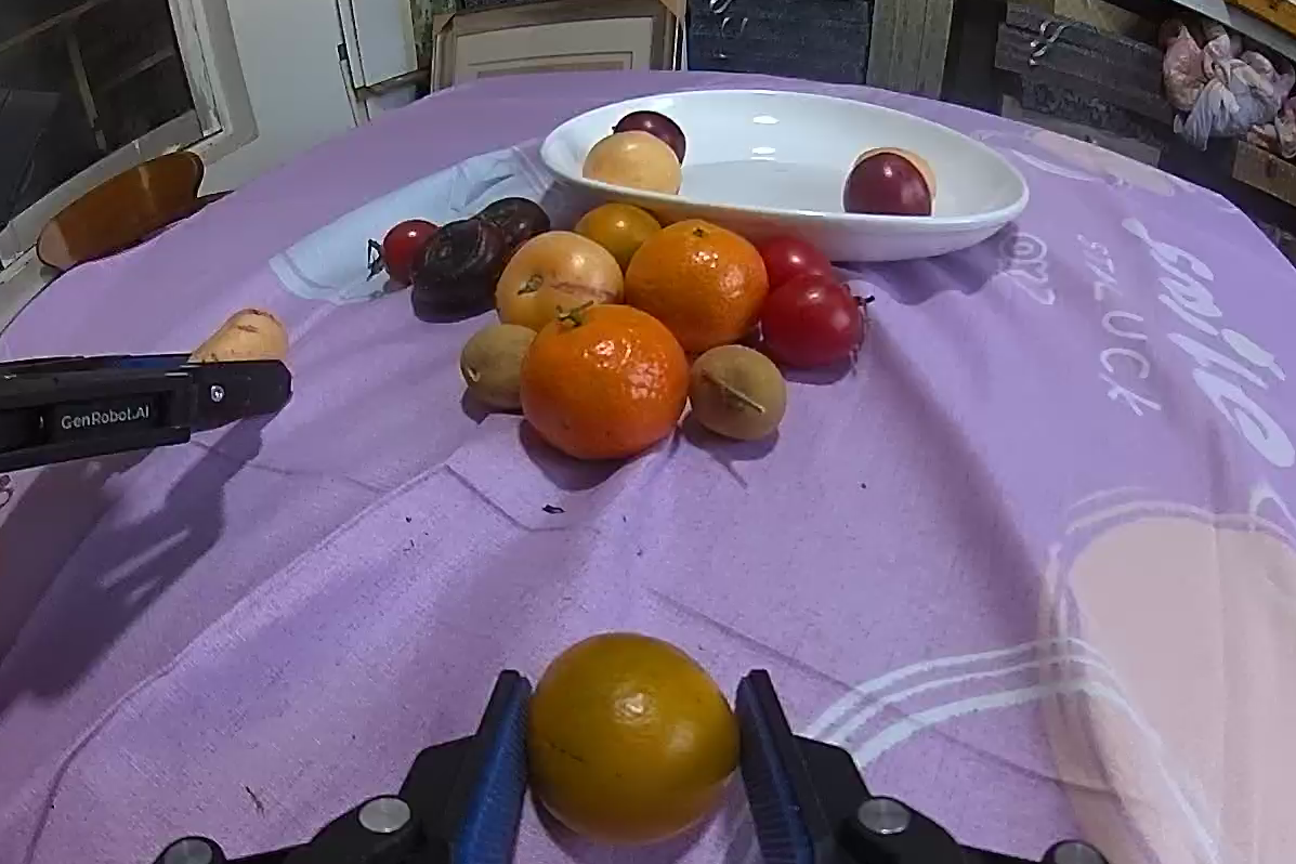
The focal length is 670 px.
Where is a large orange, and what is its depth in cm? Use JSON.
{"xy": [601, 378], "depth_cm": 16.7}
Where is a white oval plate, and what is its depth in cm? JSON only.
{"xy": [770, 158], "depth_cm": 35.8}
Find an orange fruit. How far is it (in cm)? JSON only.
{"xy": [631, 734], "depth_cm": 10.3}
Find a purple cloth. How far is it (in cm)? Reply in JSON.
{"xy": [1113, 559], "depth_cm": 15.4}
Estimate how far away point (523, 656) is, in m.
0.141
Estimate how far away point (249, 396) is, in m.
0.195
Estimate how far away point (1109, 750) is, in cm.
11.0
